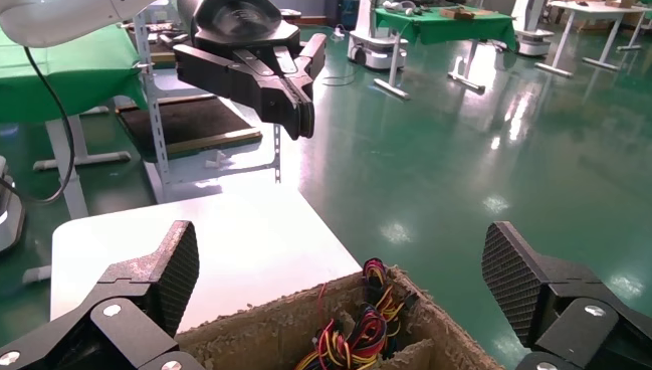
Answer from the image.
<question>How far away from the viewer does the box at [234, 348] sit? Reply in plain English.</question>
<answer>The camera is 0.42 metres from the box at [234, 348].</answer>
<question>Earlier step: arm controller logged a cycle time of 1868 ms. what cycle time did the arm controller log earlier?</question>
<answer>It logged 1868 ms.</answer>
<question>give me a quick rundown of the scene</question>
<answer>Wrist view with two black gripper fingers at the bottom, over an open cardboard box of coloured wires by a white table. Another black gripper hangs in at the top left. Behind are green-covered tables, a metal shelf unit and white-based equipment on a shiny green floor.</answer>
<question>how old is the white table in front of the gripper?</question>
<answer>Can't tell its age from a photo.</answer>
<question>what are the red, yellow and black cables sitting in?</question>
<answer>They're in the open cardboard box at the bottom of the view.</answer>
